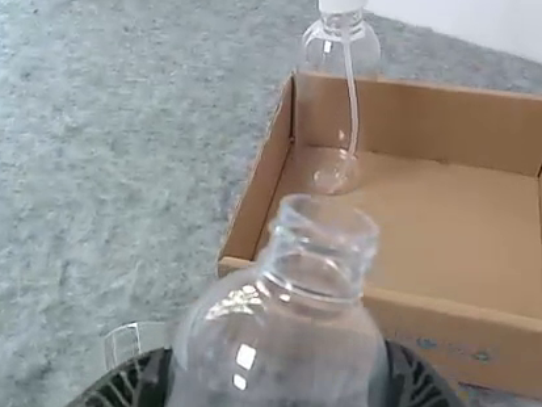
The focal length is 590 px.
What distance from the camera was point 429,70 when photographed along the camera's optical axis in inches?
19.41

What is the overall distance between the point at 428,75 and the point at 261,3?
155 mm

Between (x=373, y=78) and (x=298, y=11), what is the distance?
17.6 centimetres

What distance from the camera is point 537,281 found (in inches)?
12.90

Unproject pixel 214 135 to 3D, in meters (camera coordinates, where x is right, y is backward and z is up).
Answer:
(-0.039, -0.415, 0.047)

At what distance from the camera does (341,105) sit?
1.257 feet

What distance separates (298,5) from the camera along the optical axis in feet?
1.738

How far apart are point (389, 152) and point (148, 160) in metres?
0.161

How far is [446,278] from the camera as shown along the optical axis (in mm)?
334

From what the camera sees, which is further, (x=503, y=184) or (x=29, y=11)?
(x=29, y=11)

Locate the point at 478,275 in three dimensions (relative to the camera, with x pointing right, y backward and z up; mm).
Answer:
(114, -334, -40)

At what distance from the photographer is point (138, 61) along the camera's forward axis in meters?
0.477

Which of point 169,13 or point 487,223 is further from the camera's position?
point 169,13

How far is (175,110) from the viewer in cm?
43.4

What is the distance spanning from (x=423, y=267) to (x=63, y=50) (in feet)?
1.108

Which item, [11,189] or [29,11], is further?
[29,11]

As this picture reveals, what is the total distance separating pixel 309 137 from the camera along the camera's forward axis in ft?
1.330

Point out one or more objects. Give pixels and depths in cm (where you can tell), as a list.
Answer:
- uncapped clear bottle (281, 349)
- capped bottle (339, 55)
- cardboard box (444, 133): 38.3 cm
